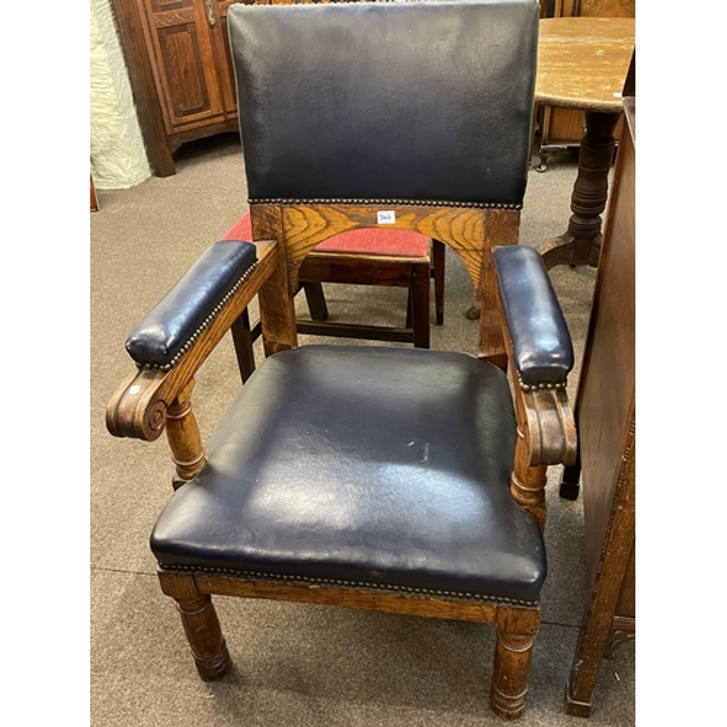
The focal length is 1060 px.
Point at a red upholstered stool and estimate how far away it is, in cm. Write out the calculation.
Pixel: (368, 271)
Opposite edges: (223, 239), (441, 288)
Size in the image = sqrt((441 - 223)^2 + (288 - 239)^2) = 223 px
True size: about 47.2 cm
Depth = focal length * true size / size in the image = 1060 * 47.2 / 223 = 224.4 cm
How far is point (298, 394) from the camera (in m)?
1.73
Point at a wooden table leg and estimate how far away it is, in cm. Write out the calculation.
Pixel: (582, 199)
Opposite edges: (476, 319), (618, 114)
Size in the image = sqrt((618 - 476)^2 + (319 - 114)^2) = 249 px
True size: about 65.7 cm
Depth = focal length * true size / size in the image = 1060 * 65.7 / 249 = 279.7 cm
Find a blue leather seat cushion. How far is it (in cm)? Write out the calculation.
Pixel: (364, 477)
Opposite edges: (172, 497), (509, 474)
Size in the image = sqrt((509 - 172)^2 + (497 - 474)^2) = 338 px
True size: about 50.0 cm
Depth = focal length * true size / size in the image = 1060 * 50.0 / 338 = 156.8 cm
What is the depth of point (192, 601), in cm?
164.6
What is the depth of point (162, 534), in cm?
154.8
